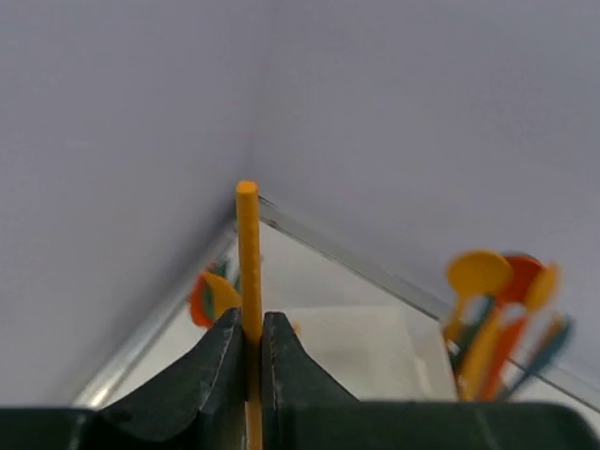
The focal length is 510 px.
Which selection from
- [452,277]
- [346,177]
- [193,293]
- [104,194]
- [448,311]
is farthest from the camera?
[448,311]

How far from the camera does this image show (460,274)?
354 mm

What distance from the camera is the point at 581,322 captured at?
19.72 inches

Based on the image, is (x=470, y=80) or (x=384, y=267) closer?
(x=470, y=80)

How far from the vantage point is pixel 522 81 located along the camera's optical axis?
0.381m

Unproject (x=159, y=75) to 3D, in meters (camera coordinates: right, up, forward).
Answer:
(-0.089, 0.094, 0.326)

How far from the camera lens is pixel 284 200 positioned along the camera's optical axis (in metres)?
0.595

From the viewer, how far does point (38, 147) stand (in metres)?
0.256

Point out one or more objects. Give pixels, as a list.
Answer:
- thin orange utensil handle [246, 242]

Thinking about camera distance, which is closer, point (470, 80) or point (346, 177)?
point (470, 80)

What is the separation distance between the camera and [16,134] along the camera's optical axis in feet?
0.781

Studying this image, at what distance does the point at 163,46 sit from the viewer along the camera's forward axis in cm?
31.6

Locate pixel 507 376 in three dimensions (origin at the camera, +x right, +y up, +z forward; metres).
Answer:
(0.138, -0.101, 0.340)

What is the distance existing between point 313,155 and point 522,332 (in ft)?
0.910

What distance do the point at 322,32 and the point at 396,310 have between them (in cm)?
23.7

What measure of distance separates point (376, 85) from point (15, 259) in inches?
12.11

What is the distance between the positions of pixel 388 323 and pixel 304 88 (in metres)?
0.225

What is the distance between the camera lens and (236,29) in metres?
0.391
